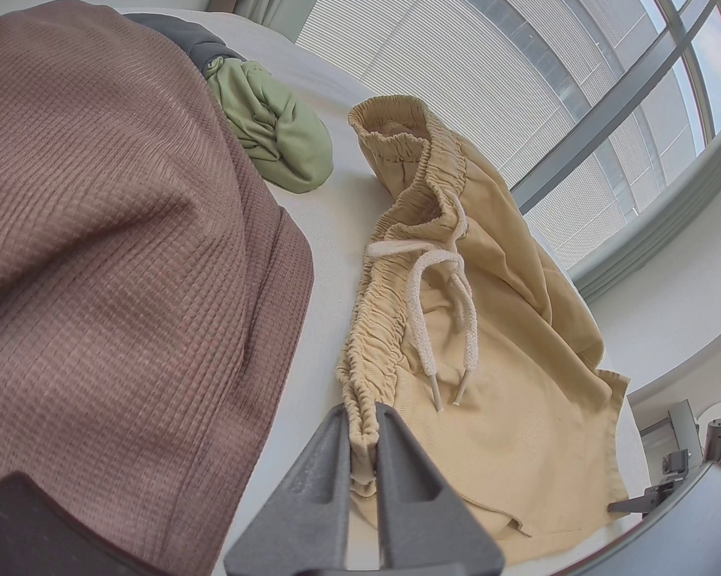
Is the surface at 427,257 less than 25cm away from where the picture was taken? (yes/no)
yes
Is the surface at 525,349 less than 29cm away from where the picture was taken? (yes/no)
yes
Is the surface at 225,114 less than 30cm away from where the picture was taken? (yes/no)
yes
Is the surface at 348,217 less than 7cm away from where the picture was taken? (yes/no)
no
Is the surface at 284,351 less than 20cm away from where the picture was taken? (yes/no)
yes
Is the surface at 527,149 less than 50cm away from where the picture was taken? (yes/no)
no
